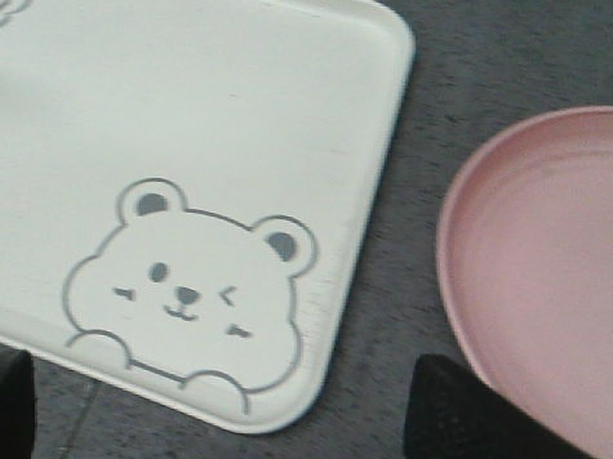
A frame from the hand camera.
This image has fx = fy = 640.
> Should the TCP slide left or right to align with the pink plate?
right
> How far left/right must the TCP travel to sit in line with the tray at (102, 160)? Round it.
6 cm to the left
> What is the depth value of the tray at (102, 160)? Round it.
34 cm
